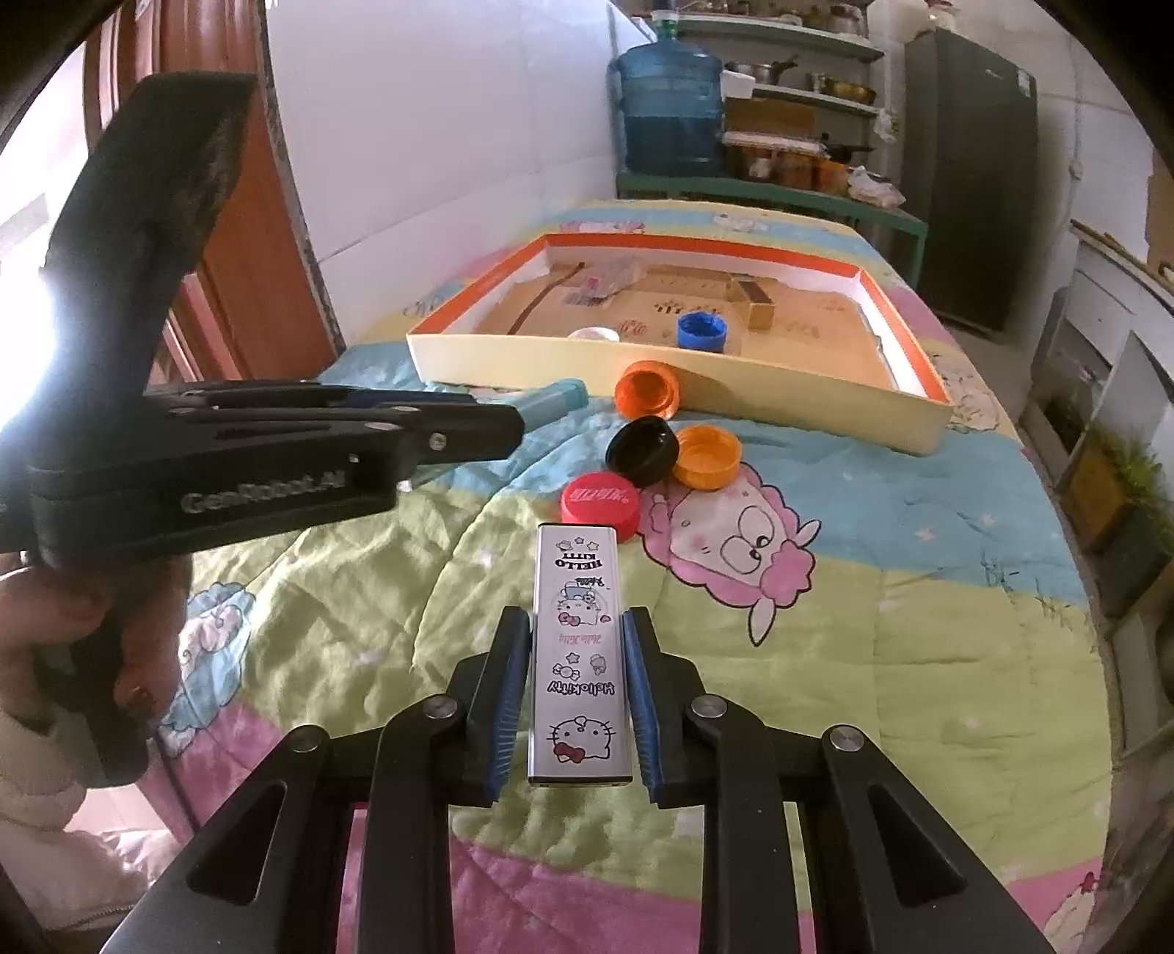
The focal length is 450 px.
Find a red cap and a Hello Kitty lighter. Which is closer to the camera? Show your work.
Red cap: at (600, 500), depth ~ 16.6 cm
Hello Kitty lighter: at (582, 661), depth ~ 11.2 cm
Compare the depths: 11.2 < 16.6
Answer: Hello Kitty lighter
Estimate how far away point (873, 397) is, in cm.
17.5
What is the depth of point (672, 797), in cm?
6.3
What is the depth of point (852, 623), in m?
0.132
